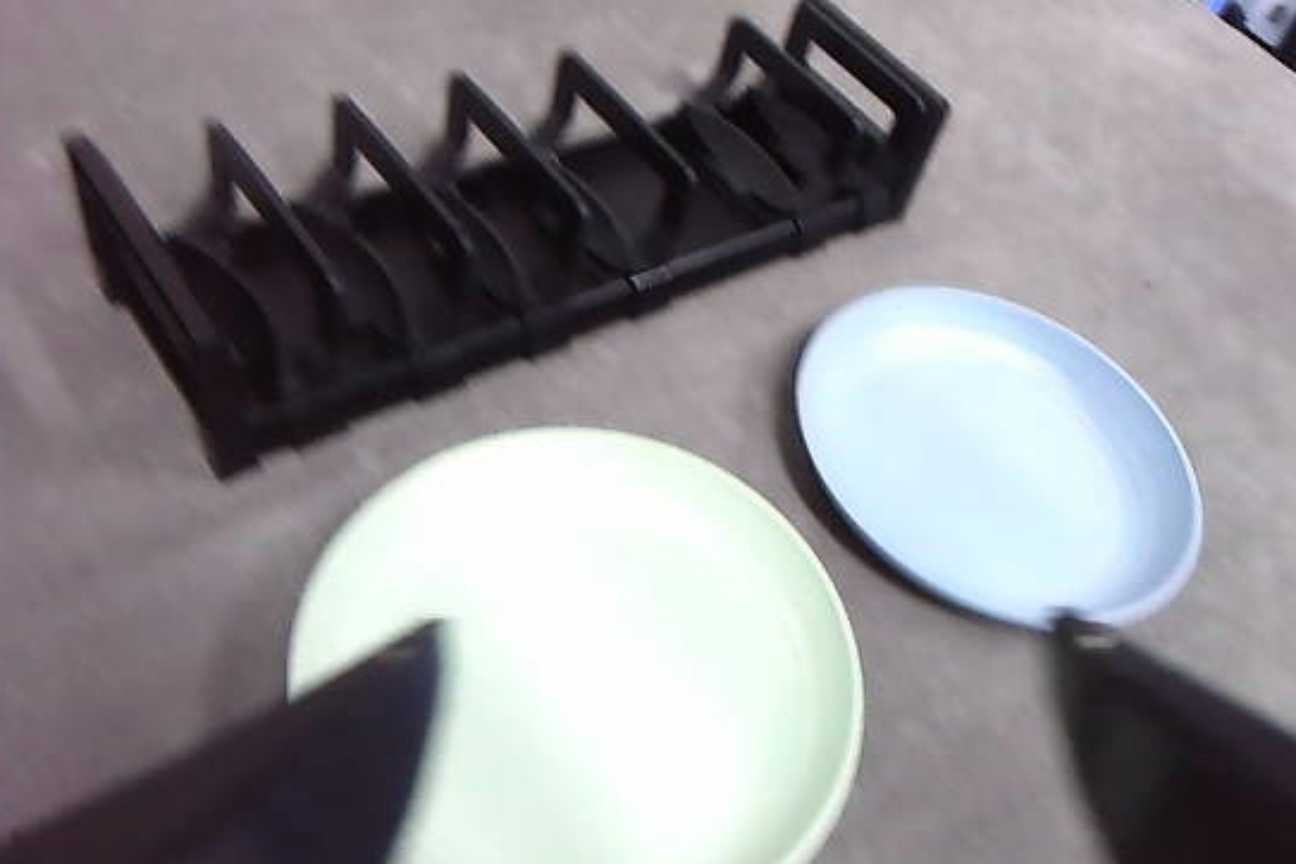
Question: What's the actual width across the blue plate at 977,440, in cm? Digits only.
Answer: 20.4

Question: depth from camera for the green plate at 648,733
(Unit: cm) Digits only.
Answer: 39.4

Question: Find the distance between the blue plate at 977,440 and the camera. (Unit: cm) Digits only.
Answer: 53.9

